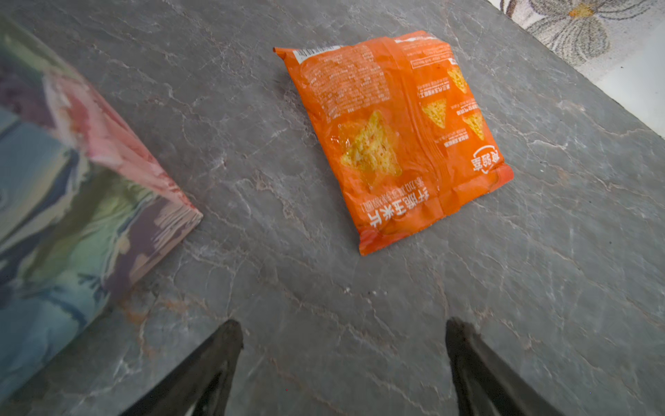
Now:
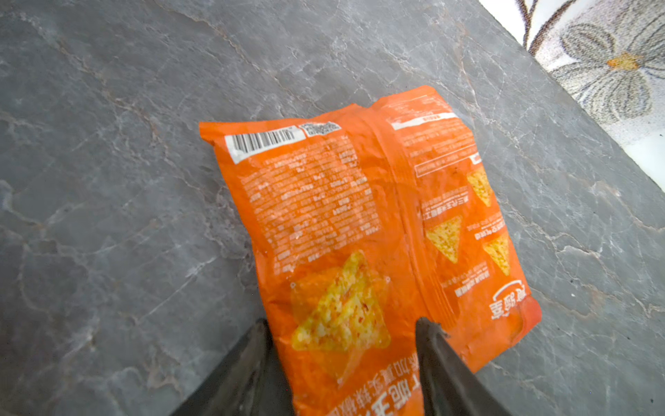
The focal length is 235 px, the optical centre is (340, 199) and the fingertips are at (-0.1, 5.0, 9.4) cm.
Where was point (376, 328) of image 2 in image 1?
[392, 163]
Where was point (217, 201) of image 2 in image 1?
[284, 99]
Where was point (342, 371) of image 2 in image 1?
[372, 182]
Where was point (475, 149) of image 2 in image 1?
[452, 56]
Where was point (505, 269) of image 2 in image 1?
[481, 135]
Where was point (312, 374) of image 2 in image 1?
[354, 180]
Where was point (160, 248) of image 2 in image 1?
[254, 121]
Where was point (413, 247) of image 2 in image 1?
[413, 114]
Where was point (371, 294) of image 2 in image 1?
[387, 141]
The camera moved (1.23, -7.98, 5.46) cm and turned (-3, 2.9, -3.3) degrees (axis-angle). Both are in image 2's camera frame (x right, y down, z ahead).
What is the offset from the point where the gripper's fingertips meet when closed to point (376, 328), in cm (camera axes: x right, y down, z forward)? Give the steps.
Match in image 1: (392, 163)
Lens distortion: small
With the camera's turn undone = (392, 163) rotated by (3, -2.9, 3.3) degrees = (382, 153)
Disparity in y = 153 - 328 = -175 px
Pixels from centre = 153 - 199 = -46 px
Depth = (focal length * move down - pixels from centre * move ahead) / disparity = (235 * (-7.98) - (-46) * 5.46) / (-175) = (-1875.3 - (-251.16)) / (-175) = -1624.14 / (-175) = 9.3 cm
Right of the camera ≈ 1.4 cm
Down from the camera ≈ 4.8 cm
Offset = (right, down, depth) - fingertips = (1.4, 4.8, 9.3) - (-0.1, 5.0, 9.4) = (1.5, -0.2, -0.1) cm
If I closed now, would that point be between the fingertips? yes
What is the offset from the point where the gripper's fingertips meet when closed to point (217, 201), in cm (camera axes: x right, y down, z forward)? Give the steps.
Match in image 1: (284, 99)
Lens distortion: small
With the camera's turn undone = (284, 99) rotated by (3, -2.9, 3.3) degrees = (276, 79)
Disparity in y = 79 - 201 = -122 px
Pixels from centre = 79 - 199 = -120 px
Depth = (focal length * move down - pixels from centre * move ahead) / disparity = (235 * (-7.98) - (-120) * 5.46) / (-122) = (-1875.3 - (-655.2)) / (-122) = -1220.1 / (-122) = 10.0 cm
Right of the camera = (x - centre x) * depth / focal length = (217 - 340) * 10.0 / 235 = -5.2 cm
Down from the camera = (y - centre y) * depth / focal length = (201 - 199) * 10.0 / 235 = 0.1 cm
Offset = (right, down, depth) - fingertips = (-5.2, 0.1, 10.0) - (-0.1, 5.0, 9.4) = (-5.1, -4.9, 0.6) cm
If I closed now, would that point be between the fingertips? no
